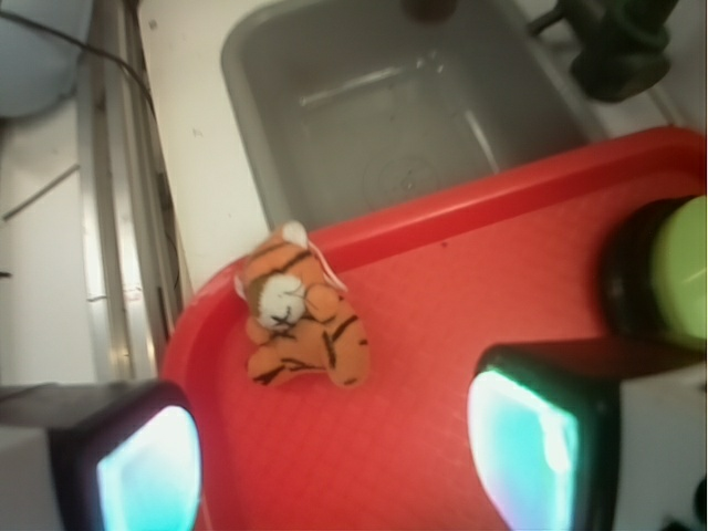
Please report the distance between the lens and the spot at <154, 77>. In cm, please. 21.3
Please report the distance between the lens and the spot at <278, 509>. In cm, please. 13.7
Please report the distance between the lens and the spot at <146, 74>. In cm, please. 21.6
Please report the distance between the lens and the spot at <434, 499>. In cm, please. 13.3
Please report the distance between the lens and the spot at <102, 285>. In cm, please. 16.2
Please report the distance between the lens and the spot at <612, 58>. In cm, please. 15.8
